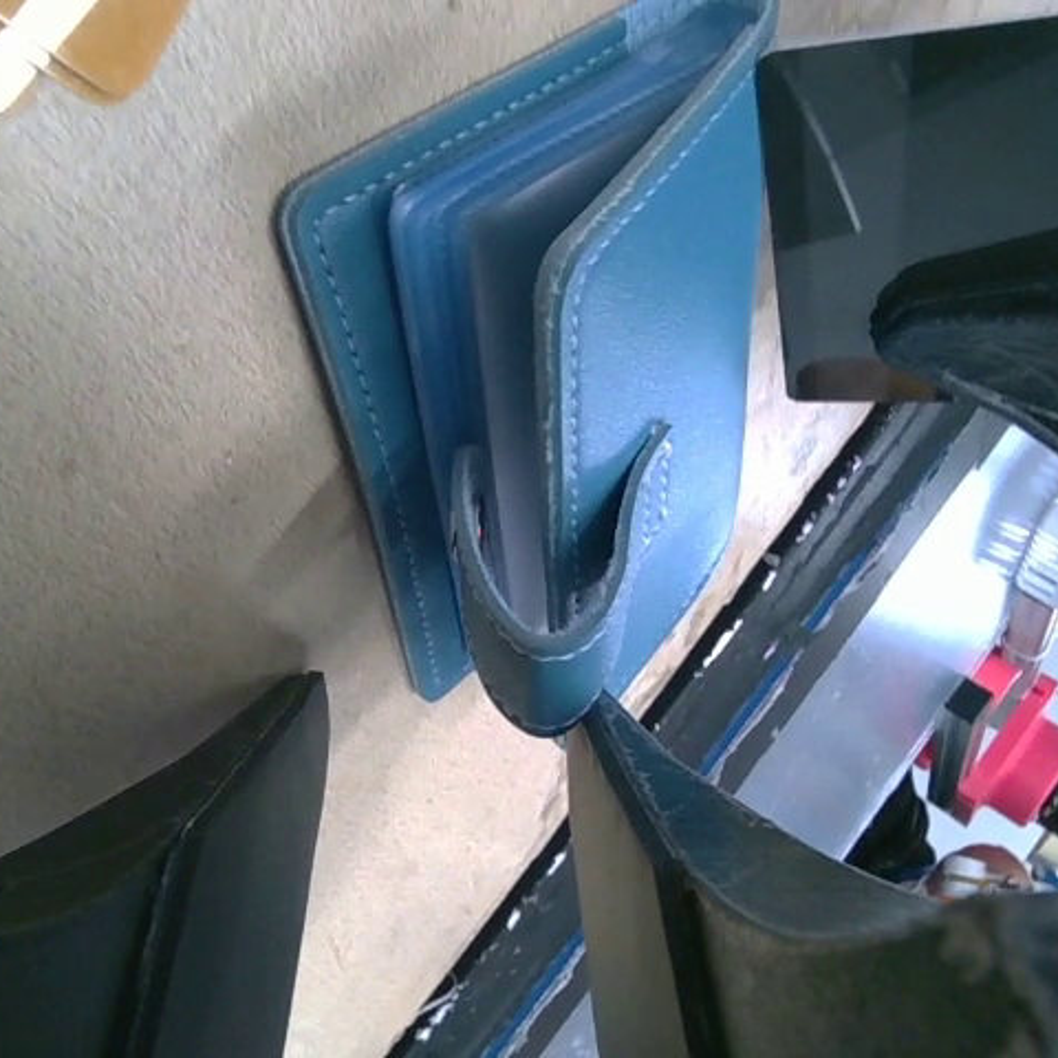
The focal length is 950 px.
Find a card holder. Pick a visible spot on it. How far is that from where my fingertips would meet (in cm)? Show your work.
Where the fingertips would meet: at (442, 693), depth ≈ 14.8 cm
Card holder: at (521, 247), depth ≈ 10.7 cm
Forward = object depth - fingertip depth = 10.7 - 14.8 = -4.1 cm
Right of the fingertips ≈ 1.1 cm
Down from the fingertips ≈ -5.7 cm
Distance = √(forward² + right² + down²) = √((-4.1)² + 1.1² + (-5.7)²) = 7.1 cm
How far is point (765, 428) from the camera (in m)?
0.238
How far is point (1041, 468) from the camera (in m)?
0.526
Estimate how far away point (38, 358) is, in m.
0.094
